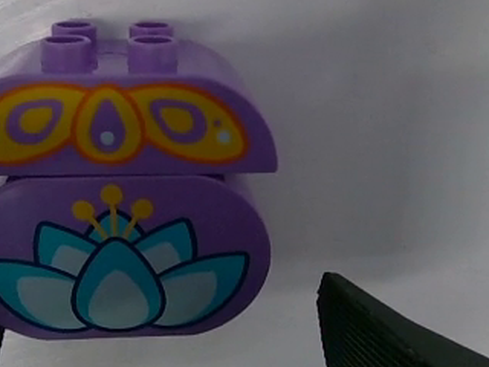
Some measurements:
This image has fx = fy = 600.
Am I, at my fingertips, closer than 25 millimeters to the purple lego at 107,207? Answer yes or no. no
